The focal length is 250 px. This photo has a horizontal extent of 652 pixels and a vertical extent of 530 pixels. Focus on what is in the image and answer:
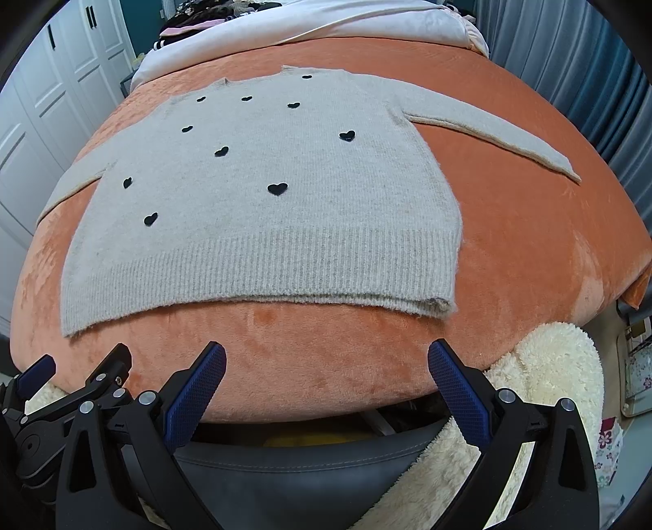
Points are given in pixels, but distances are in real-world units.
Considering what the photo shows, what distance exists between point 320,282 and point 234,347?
0.284ft

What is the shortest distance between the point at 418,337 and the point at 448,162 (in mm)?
226

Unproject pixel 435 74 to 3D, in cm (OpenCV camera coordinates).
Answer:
(29.0, -53.4, 46.5)

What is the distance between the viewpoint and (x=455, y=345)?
0.612ft

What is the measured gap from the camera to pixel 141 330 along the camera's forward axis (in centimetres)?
18.6

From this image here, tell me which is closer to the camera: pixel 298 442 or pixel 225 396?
pixel 225 396

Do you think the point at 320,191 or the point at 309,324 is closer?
the point at 309,324

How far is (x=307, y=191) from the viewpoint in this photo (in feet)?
0.785

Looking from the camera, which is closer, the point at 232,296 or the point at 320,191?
the point at 232,296

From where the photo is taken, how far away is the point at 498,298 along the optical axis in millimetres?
200

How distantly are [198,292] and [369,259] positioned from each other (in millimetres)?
147

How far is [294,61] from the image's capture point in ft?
1.591

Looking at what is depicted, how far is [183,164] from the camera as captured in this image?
0.906 feet

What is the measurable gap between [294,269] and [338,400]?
110mm

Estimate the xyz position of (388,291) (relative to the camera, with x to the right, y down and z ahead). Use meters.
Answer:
(0.048, 0.013, 0.192)

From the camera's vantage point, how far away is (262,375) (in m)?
0.181

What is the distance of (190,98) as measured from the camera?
0.386 metres

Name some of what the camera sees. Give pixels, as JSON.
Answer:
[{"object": "cream fleece blanket", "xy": [549, 374]}]
